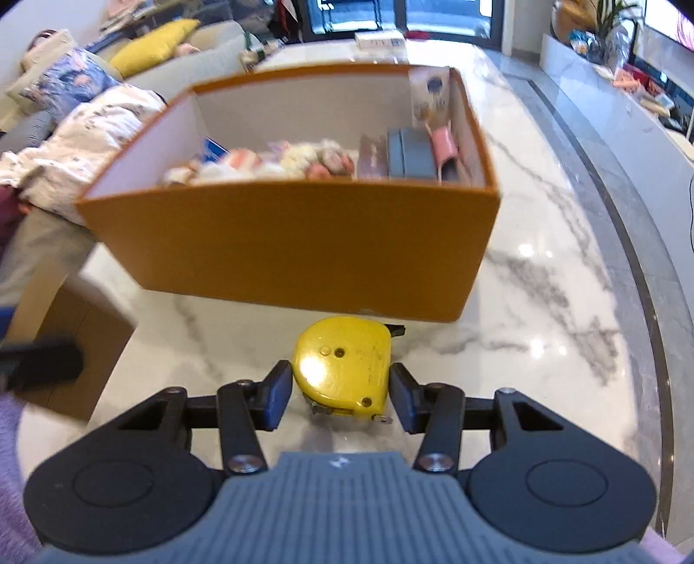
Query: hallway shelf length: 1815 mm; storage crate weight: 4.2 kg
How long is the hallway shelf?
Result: 1815 mm
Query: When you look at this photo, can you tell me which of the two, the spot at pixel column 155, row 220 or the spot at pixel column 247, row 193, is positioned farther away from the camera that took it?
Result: spot at pixel column 155, row 220
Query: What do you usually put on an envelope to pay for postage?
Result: A stamp
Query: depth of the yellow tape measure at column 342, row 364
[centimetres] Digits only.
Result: 14.1
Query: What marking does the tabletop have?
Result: It has grey veins running across a white surface.
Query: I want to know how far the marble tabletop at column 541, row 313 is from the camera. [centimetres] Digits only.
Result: 22.2
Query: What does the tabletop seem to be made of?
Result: Marble or a marble-look stone
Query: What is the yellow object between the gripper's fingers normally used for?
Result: Measuring lengths
